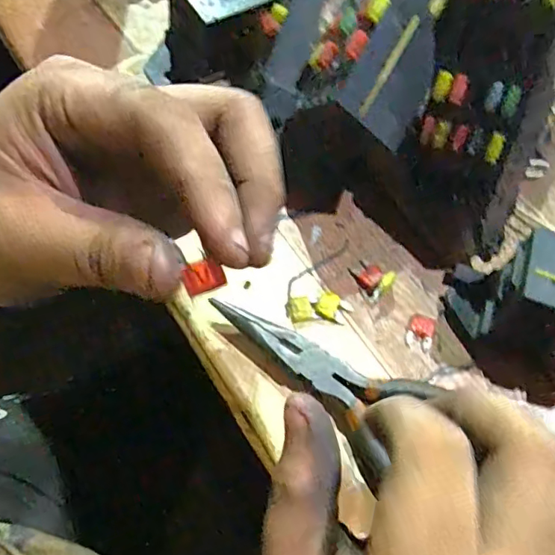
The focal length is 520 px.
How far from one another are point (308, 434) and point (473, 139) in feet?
0.515

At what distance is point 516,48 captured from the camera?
0.217m

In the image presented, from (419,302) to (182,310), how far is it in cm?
11.2

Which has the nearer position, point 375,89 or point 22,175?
point 22,175

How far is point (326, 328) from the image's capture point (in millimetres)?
236

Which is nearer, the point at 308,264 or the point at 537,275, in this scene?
the point at 537,275

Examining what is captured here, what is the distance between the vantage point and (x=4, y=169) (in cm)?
14.9

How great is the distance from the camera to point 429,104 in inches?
9.31

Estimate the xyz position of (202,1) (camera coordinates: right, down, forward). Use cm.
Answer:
(-3.9, -14.5, 28.6)

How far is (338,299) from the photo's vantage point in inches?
9.53

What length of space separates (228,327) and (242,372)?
23mm

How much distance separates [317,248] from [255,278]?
0.117 ft

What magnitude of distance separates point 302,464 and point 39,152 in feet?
0.364

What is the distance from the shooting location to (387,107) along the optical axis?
0.762 ft

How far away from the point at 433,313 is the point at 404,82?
105 mm

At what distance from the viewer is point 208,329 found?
241mm

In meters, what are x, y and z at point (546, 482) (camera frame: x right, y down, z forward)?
(0.063, 0.048, 0.115)

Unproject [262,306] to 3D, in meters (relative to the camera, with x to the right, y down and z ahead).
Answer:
(-0.007, 0.014, 0.244)

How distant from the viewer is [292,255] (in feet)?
0.842

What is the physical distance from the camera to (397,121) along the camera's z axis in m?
0.236

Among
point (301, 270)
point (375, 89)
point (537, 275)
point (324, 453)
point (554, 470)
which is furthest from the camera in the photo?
point (301, 270)

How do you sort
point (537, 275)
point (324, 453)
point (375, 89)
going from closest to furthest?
point (324, 453)
point (537, 275)
point (375, 89)

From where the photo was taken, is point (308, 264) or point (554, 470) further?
point (308, 264)
